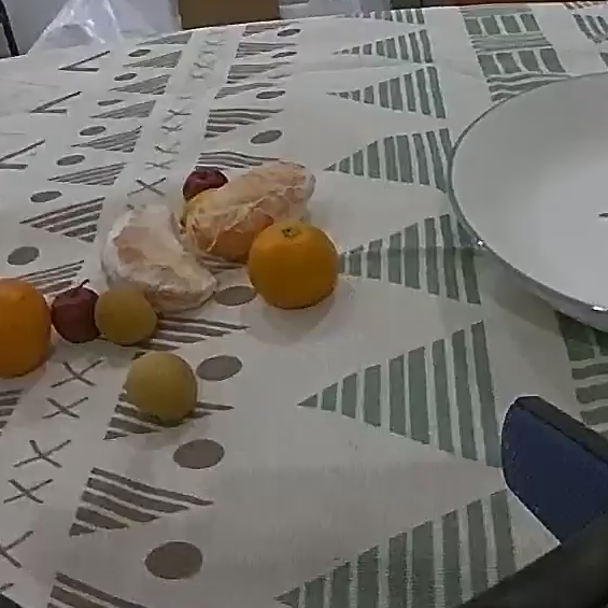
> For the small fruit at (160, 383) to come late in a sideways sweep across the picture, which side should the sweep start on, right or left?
right
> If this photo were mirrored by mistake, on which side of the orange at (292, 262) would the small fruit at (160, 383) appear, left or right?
right
